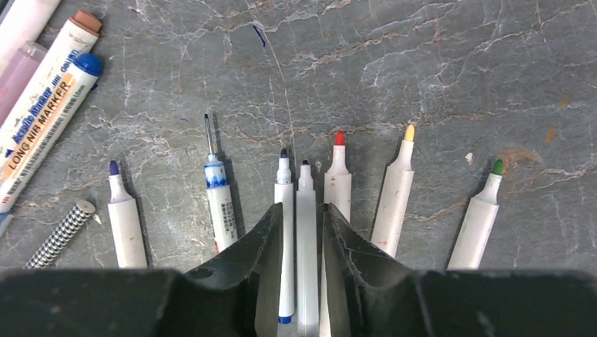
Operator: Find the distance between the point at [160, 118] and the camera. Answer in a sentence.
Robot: The distance between the camera and the point at [160, 118] comes out to 0.166 m.
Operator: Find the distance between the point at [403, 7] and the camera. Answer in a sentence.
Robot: The distance between the camera and the point at [403, 7] comes out to 0.152 m.
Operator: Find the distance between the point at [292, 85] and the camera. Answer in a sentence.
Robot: The distance between the camera and the point at [292, 85] comes out to 0.160 m.
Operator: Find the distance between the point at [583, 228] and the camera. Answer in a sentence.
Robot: The distance between the camera and the point at [583, 228] comes out to 0.156 m.
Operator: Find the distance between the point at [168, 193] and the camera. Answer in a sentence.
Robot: The distance between the camera and the point at [168, 193] comes out to 0.170 m.
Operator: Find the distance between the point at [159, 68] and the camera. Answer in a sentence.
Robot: The distance between the camera and the point at [159, 68] comes out to 0.164 m.
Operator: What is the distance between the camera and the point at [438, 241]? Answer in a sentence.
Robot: From where the picture was taken, the point at [438, 241] is about 0.162 m away.
